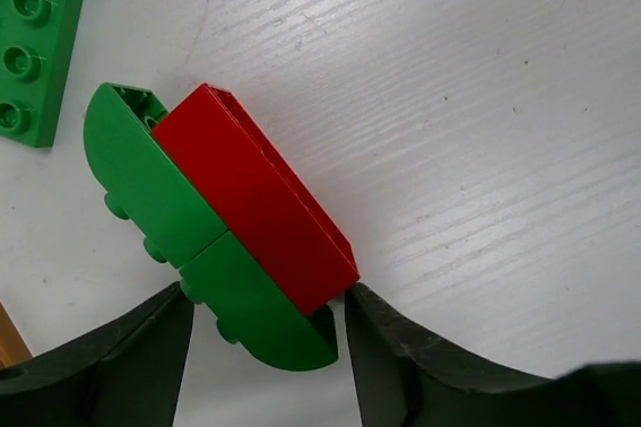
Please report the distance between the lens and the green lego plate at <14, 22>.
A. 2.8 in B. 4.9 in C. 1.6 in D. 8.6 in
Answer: B
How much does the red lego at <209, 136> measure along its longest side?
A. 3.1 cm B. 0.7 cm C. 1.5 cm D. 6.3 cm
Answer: D
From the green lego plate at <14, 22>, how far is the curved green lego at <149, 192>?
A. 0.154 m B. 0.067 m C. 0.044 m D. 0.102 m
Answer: B
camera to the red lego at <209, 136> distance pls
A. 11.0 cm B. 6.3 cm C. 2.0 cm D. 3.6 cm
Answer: A
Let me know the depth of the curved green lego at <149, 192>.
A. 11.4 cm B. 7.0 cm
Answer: A
